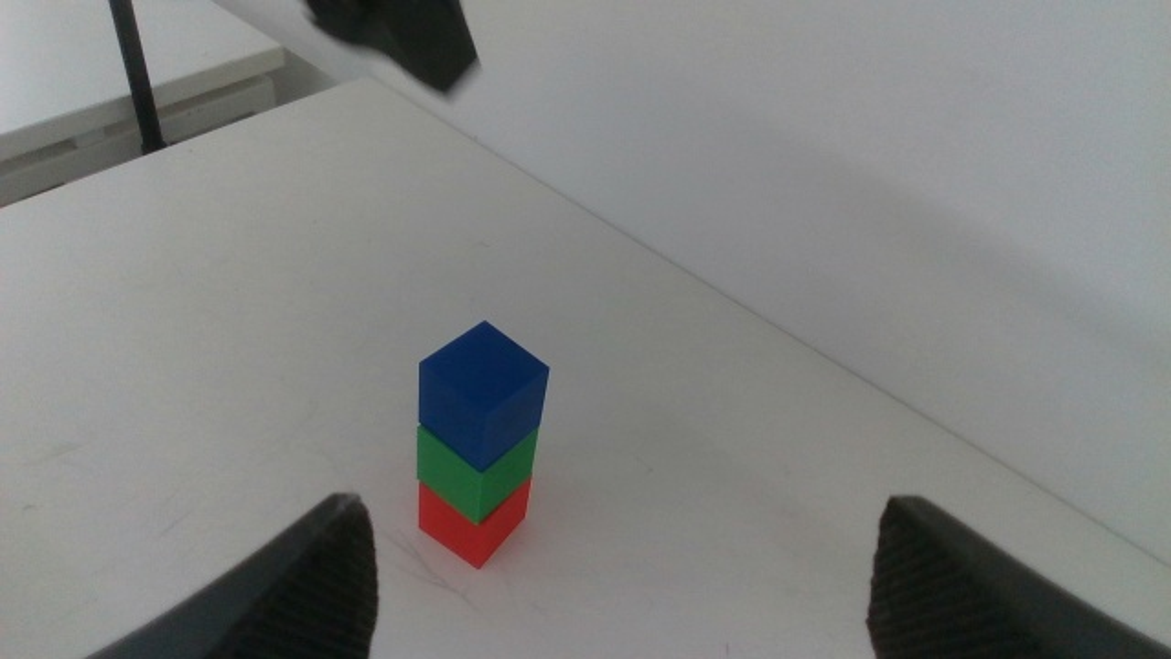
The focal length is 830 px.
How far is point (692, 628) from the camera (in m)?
0.517
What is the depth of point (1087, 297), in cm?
54.7
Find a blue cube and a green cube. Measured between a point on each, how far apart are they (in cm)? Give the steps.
Blue cube: at (482, 378), depth ≈ 43.0 cm
Green cube: at (469, 487), depth ≈ 46.7 cm
Offset in the image plane ≈ 6.5 cm
Depth offset = 46.7 − 43.0 = 3.7 cm
Straight-line distance = √(offset in the image plane² + depth offset²) = √(6.5² + 3.7²) = 7.5 cm
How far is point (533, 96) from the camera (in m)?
0.771
